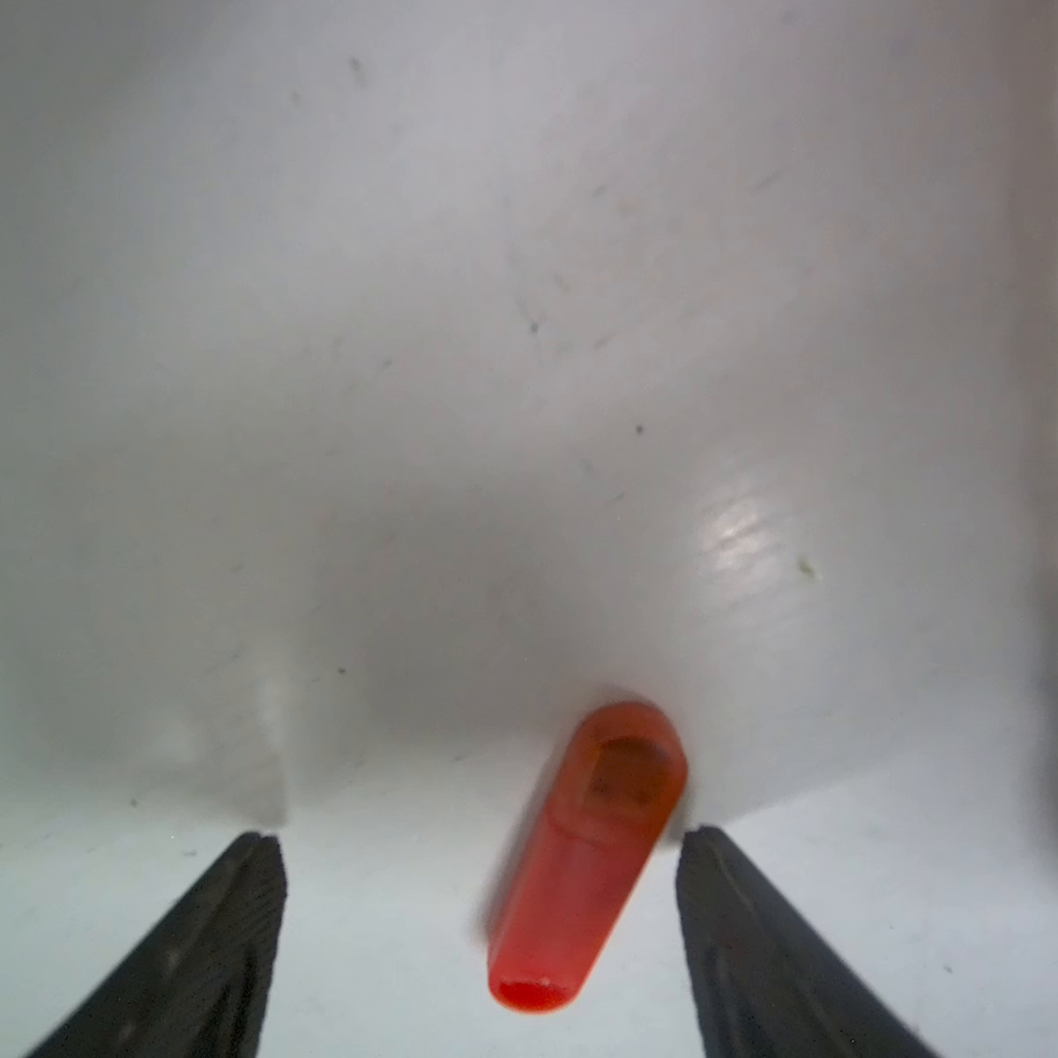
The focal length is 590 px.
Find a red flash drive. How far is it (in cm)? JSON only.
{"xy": [621, 780], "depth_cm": 8.9}
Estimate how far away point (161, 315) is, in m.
0.071
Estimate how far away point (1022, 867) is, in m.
0.100
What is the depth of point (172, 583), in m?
0.086
